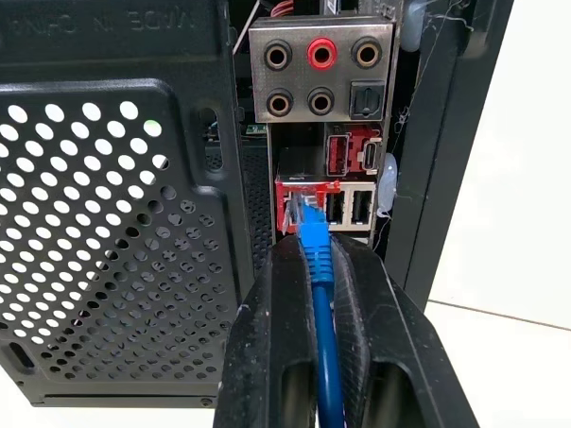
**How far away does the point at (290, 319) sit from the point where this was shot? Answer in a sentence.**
I'd say 6.2 centimetres.

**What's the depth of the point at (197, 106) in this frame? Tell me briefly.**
Roughly 10.3 centimetres from the viewpoint.

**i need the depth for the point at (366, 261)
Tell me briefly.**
Depth: 7.5 centimetres.

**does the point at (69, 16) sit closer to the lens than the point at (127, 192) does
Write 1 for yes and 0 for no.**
1

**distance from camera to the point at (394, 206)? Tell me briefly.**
Close to 12.1 centimetres.

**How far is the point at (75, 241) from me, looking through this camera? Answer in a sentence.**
The depth is 12.8 centimetres.

